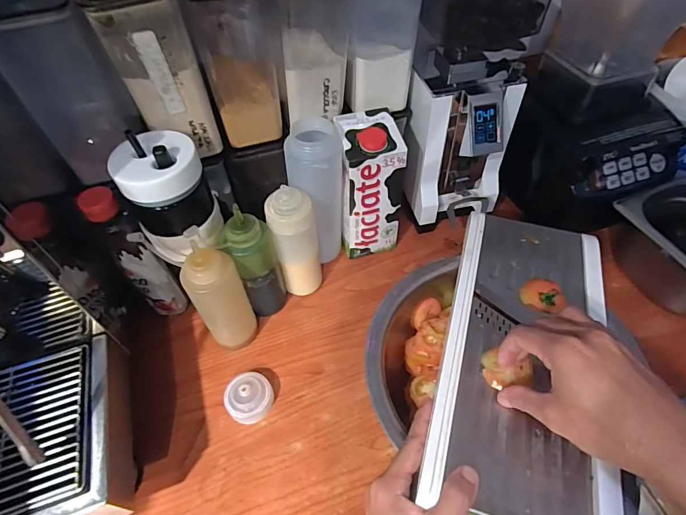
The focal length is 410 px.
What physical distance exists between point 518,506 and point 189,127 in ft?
1.550

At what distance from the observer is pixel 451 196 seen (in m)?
0.631

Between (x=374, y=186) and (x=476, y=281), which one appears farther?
(x=374, y=186)

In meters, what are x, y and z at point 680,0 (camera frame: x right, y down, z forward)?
(0.383, -0.292, 0.461)

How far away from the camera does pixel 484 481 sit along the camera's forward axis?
31.3 cm

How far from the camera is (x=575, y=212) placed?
59.5cm

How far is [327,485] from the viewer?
1.433 ft

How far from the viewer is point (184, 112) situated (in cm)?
44.4

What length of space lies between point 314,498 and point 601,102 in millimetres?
595

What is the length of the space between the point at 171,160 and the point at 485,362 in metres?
0.360

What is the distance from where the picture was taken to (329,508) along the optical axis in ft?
1.391

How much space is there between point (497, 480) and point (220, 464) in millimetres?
298

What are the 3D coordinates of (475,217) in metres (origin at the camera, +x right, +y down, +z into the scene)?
(0.159, -0.048, 0.489)

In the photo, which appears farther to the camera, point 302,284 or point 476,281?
point 302,284

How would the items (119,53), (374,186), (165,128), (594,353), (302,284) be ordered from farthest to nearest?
(302,284) → (374,186) → (165,128) → (119,53) → (594,353)

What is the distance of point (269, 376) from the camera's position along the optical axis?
0.514 meters

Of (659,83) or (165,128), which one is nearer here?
(165,128)

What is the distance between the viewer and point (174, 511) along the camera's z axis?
0.427 meters

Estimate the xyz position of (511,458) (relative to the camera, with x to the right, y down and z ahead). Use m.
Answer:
(0.133, 0.158, 0.322)

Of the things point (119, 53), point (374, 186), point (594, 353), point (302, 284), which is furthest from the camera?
point (302, 284)

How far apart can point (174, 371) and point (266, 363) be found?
0.378 feet

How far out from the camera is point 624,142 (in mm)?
511

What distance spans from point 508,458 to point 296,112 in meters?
0.426
